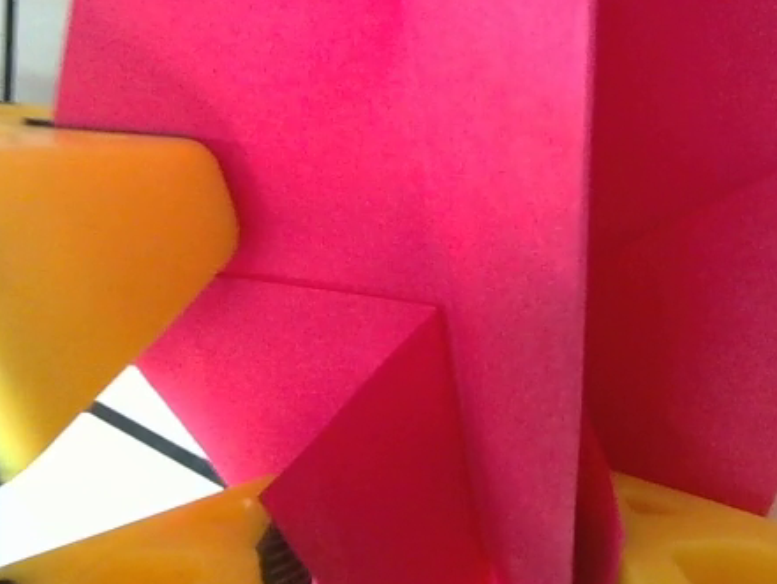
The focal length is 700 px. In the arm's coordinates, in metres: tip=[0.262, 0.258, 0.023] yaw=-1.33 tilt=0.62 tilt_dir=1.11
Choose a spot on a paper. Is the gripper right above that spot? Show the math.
Paper: at (353, 4)
Where the gripper would land: (435, 508)
Offset right in the picture ≈ -0.002 m
Offset up in the picture ≈ 0.063 m
Picture right, in the arm's axes = (cos(yaw), sin(yaw)) = (cos(-1.33), sin(-1.33)) = (0.238, -0.971)
Picture up, in the arm's axes = (-sin(yaw), cos(yaw)) = (0.971, 0.238)
Move = offset right × picture right + offset up × picture up = -0.002 × (0.238, -0.971) + 0.063 × (0.971, 0.238) = (0.061, 0.017) m
Goal = tip + move = (0.262, 0.258) + (0.061, 0.017) = (0.323, 0.275) m
Length of the move = √(0.061² + 0.017²) = 0.063 m
Lined up (within 0.02 m)? 0.063 ≥ 0.02, so no
